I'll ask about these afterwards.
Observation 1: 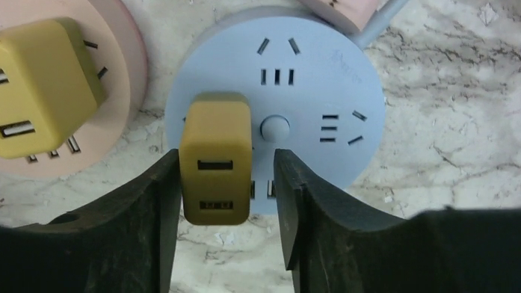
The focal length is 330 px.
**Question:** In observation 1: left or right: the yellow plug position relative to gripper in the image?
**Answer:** Left

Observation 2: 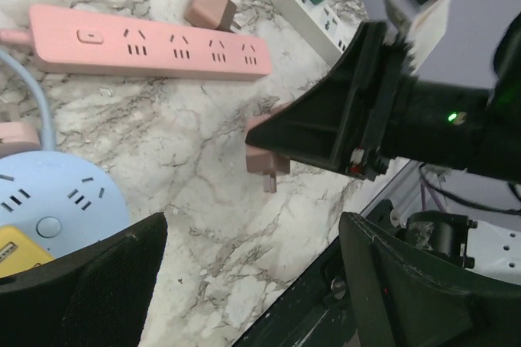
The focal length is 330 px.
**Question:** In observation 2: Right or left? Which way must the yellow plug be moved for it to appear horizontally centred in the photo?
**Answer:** Right

